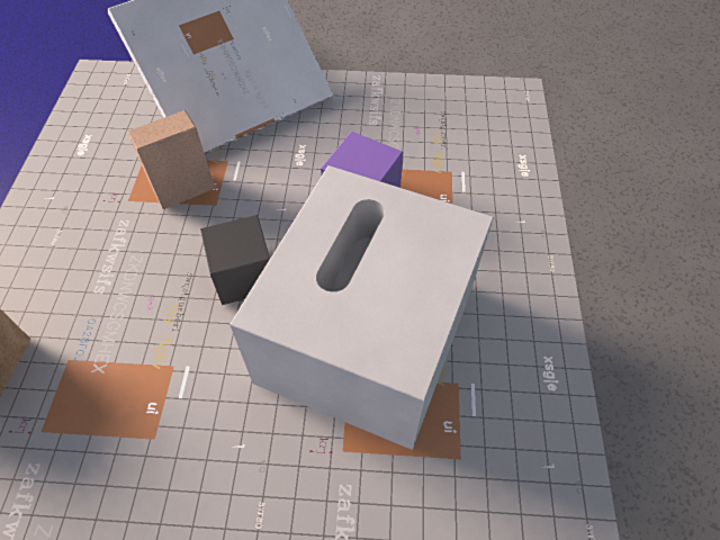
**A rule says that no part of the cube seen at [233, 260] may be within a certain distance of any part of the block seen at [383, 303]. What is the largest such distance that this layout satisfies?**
1.6 cm.

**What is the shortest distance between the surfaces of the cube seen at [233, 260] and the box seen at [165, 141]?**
5.9 cm.

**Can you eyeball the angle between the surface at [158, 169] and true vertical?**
0 degrees.

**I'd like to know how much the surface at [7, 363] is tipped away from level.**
90 degrees.

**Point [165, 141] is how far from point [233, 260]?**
9.5 cm.

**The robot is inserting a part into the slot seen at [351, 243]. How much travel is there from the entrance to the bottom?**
3.6 cm.

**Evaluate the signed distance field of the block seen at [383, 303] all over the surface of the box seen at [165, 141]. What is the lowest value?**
10.0 cm.

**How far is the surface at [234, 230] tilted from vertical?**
90 degrees.

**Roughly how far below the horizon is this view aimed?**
56 degrees.

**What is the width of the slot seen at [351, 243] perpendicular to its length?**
1.8 cm.

